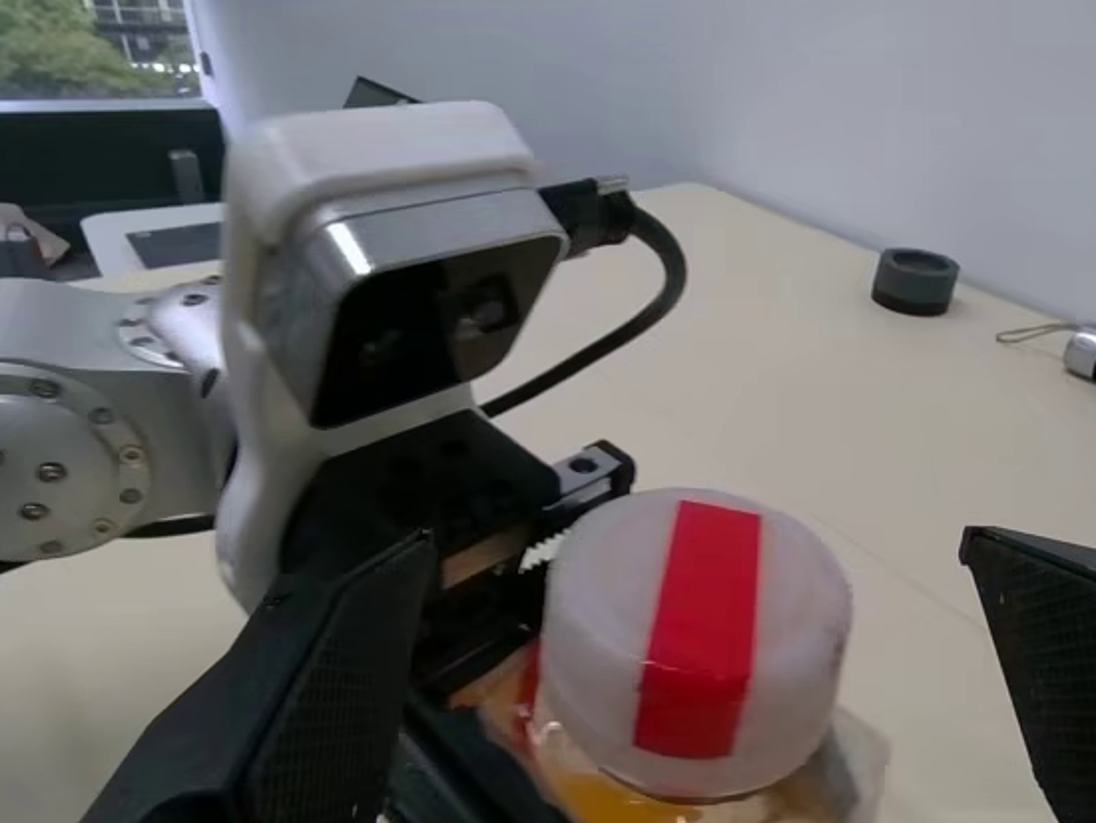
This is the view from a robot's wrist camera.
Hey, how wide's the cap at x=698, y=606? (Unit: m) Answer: 0.035 m
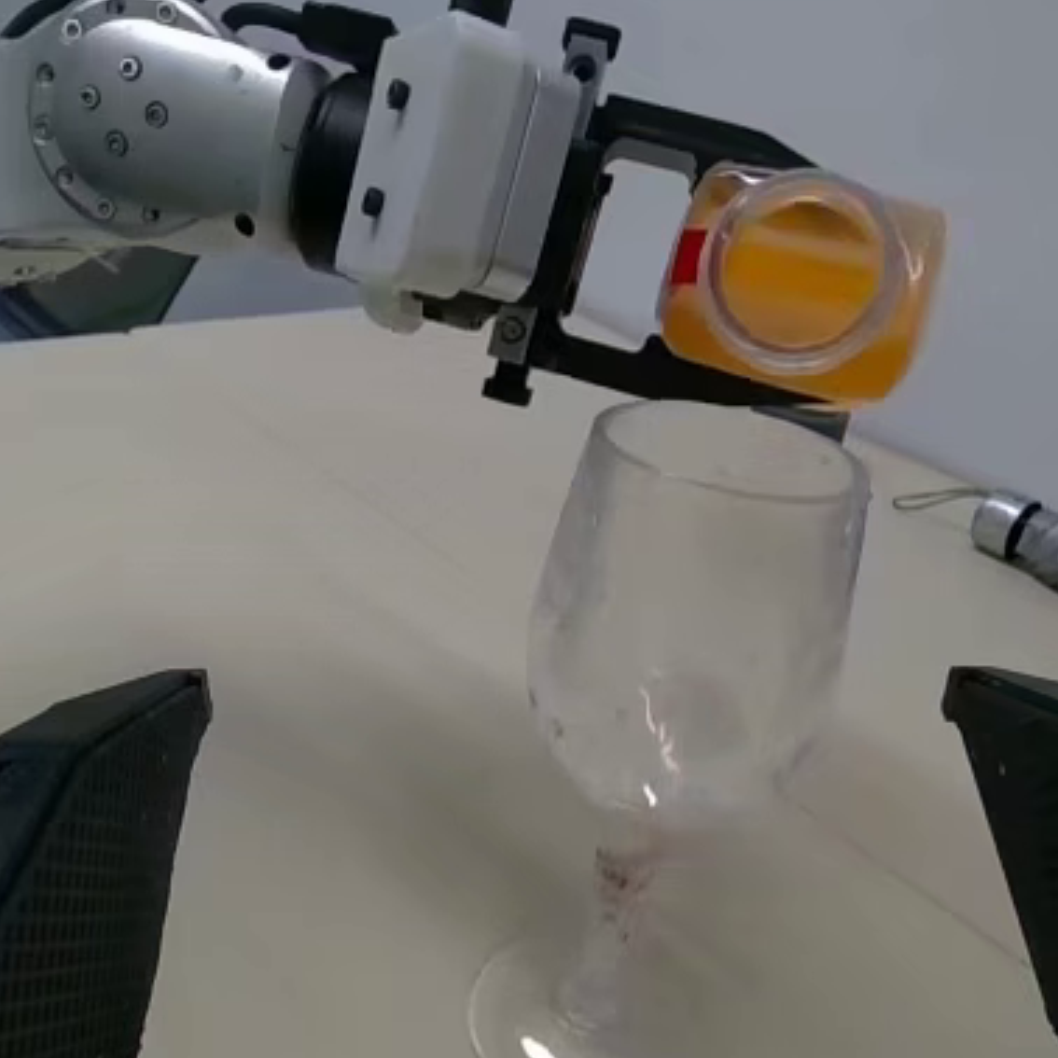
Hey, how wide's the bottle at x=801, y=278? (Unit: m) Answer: 0.052 m
